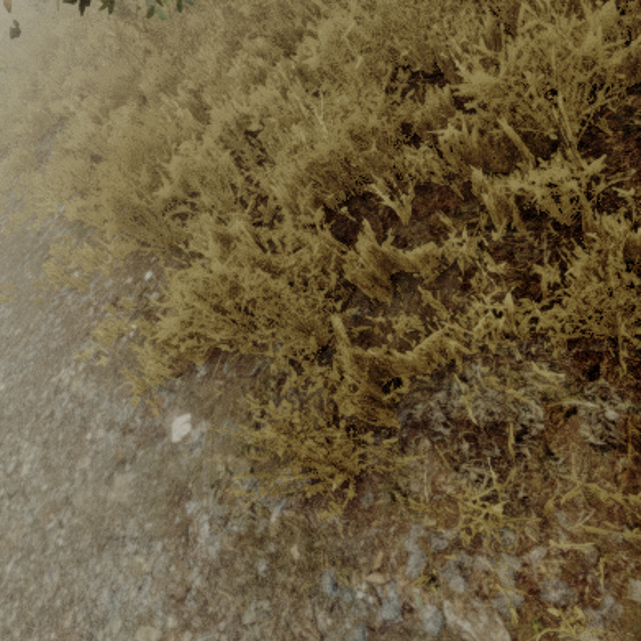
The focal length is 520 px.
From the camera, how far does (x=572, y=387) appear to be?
2.07 metres

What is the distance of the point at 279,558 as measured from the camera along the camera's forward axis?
2310mm

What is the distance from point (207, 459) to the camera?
2752 mm

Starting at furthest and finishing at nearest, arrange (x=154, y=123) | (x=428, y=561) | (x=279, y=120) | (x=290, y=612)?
(x=154, y=123) → (x=279, y=120) → (x=290, y=612) → (x=428, y=561)

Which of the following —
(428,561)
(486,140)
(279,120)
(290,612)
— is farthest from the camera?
(279,120)

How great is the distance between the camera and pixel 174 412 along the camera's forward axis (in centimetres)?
304

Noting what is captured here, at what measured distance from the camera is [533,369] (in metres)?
2.16

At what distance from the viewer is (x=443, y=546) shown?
203 centimetres

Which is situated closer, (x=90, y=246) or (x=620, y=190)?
(x=620, y=190)

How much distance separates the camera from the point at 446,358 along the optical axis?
238 centimetres

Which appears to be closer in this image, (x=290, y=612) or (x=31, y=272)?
(x=290, y=612)

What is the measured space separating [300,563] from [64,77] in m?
8.51

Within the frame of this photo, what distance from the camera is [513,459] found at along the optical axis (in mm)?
2019

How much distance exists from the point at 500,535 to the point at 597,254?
43.1 inches

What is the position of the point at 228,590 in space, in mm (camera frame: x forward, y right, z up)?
(2349, -399, -1127)

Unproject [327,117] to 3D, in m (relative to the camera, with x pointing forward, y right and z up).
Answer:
(3.03, 0.04, 1.23)

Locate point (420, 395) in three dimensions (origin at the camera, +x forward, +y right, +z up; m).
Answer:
(2.35, 0.42, -0.31)

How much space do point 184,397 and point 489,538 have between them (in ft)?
6.00

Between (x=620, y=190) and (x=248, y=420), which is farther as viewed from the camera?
(x=248, y=420)

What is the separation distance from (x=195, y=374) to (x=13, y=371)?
2051 mm

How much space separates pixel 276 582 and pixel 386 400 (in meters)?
0.86

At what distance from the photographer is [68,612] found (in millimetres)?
2708

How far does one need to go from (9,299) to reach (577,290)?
4.85 meters
